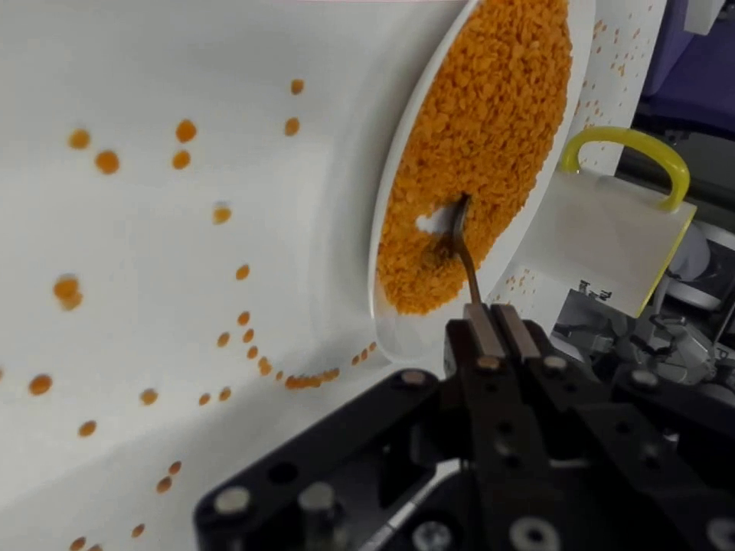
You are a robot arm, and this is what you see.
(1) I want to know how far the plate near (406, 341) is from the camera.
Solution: 242mm
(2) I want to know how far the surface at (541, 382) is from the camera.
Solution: 119mm
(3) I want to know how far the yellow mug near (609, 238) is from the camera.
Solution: 317mm
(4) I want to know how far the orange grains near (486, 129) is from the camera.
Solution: 212mm
